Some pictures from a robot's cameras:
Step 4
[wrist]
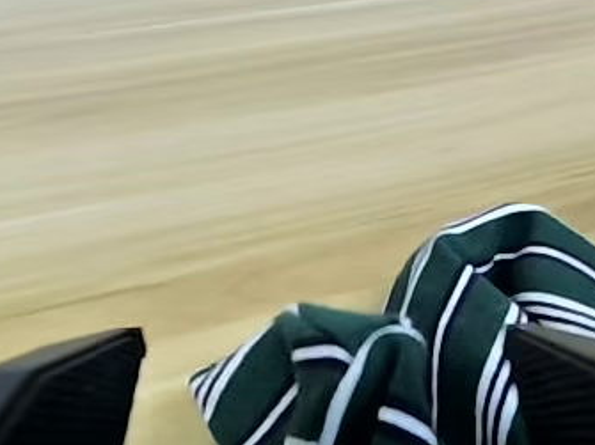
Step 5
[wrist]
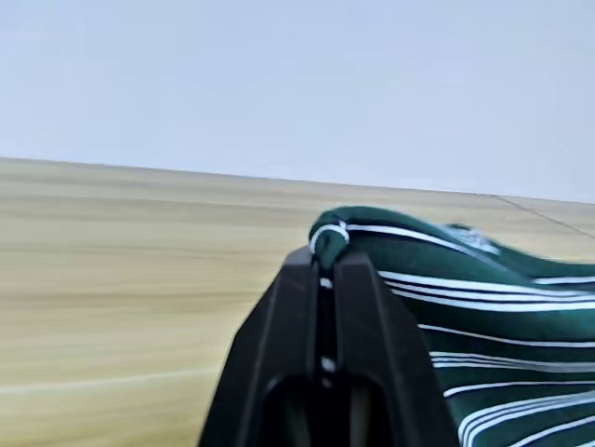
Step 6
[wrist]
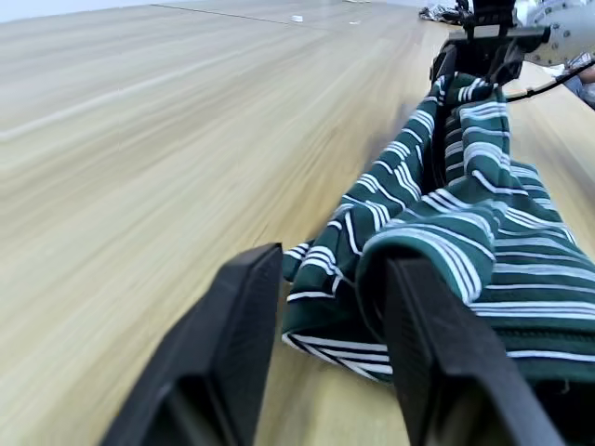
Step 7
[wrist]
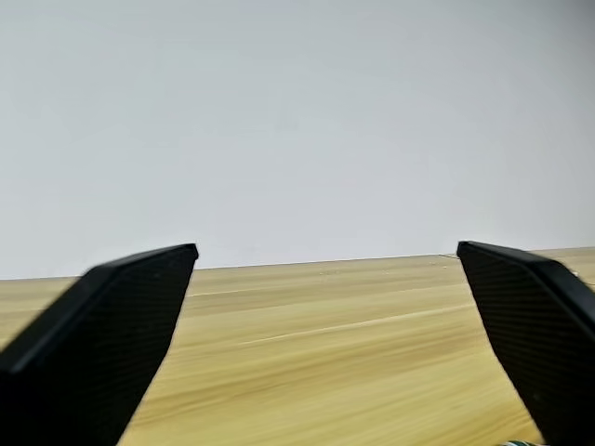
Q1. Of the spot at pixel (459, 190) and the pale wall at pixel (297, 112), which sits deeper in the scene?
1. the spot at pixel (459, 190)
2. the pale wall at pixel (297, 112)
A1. 1.

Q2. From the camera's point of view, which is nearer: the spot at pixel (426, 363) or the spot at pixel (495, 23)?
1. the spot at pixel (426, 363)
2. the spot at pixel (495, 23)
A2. 1.

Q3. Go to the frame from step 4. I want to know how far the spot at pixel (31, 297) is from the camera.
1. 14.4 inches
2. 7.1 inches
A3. 2.

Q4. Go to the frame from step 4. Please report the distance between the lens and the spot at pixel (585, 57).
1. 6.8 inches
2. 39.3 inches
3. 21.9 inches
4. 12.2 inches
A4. 4.

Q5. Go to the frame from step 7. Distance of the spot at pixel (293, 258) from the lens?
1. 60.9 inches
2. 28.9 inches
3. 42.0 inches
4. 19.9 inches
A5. 2.

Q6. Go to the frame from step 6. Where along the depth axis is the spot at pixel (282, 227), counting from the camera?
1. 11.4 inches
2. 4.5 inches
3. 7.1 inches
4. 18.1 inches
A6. 3.

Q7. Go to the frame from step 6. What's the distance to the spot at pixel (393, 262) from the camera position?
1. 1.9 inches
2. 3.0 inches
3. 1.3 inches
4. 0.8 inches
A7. 2.

